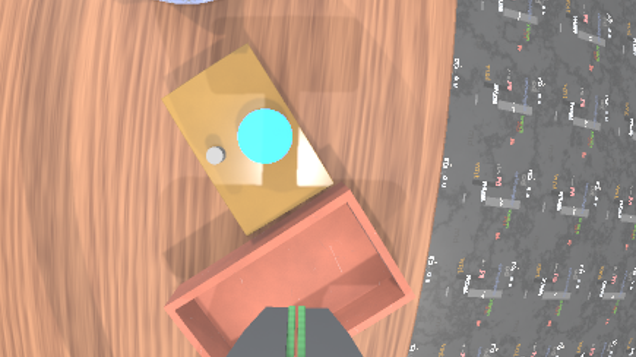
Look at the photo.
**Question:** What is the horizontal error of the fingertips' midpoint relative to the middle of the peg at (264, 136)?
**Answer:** Roughly 56mm

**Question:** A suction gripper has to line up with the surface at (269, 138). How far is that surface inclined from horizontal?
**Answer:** Roughly 0°

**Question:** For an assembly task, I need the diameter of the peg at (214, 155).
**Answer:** Roughly 11mm

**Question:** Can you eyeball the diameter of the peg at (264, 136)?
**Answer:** Roughly 36mm

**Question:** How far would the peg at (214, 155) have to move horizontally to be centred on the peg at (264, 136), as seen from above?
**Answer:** Roughly 36mm

